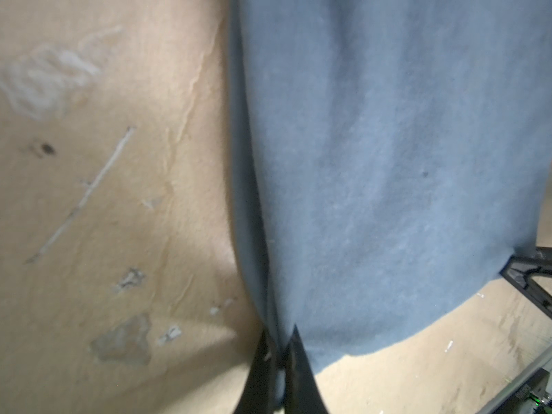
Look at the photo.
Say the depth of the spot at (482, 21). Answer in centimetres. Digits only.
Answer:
8.5
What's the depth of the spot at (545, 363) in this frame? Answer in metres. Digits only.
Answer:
0.365
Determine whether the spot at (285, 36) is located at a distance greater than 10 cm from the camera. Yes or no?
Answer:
No
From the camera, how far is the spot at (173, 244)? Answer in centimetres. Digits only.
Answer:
7.4
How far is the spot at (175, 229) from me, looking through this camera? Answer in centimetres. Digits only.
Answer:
7.3
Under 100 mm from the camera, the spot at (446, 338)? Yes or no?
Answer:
No
